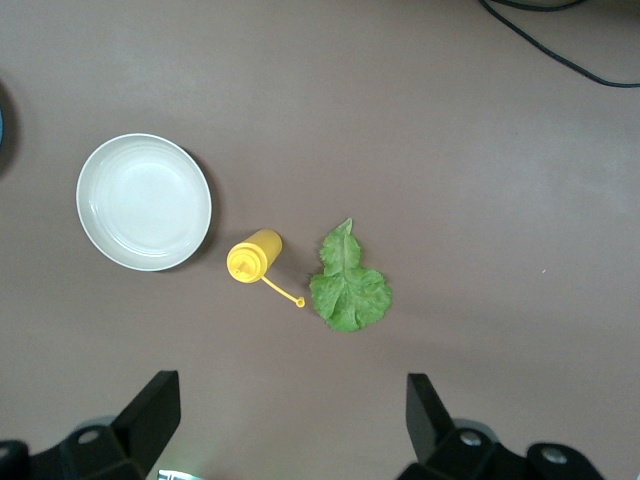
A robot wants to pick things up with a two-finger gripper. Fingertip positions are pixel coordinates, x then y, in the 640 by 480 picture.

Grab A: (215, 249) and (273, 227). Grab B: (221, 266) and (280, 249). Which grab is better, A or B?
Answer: B

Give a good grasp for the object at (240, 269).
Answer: [[231, 278], [279, 259]]

